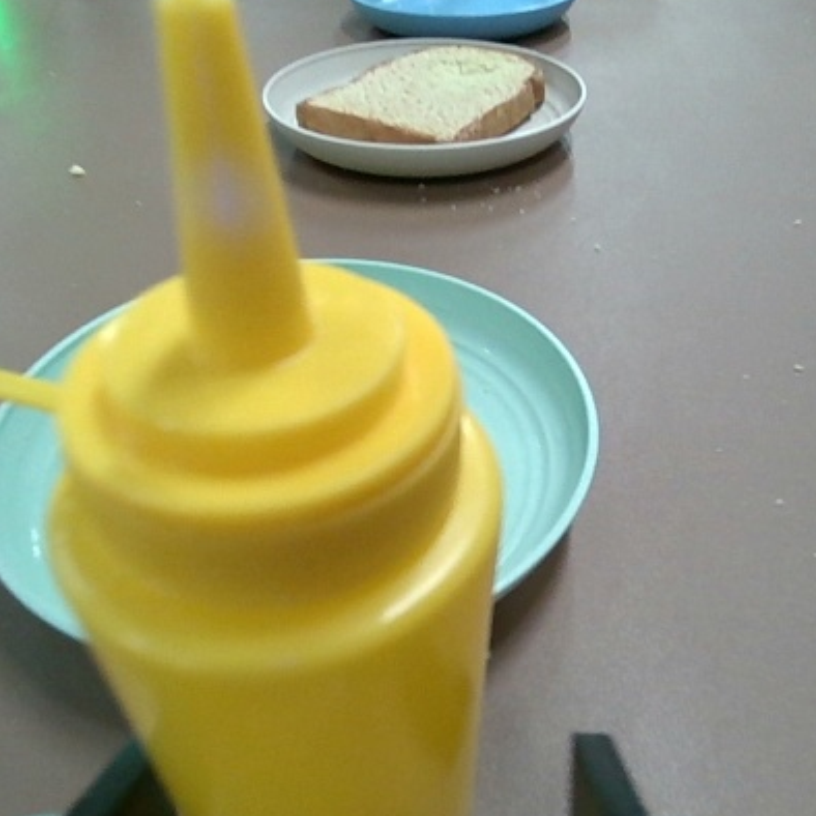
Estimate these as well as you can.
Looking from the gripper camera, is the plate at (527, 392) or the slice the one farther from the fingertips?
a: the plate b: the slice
b

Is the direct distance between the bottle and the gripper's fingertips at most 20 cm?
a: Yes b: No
a

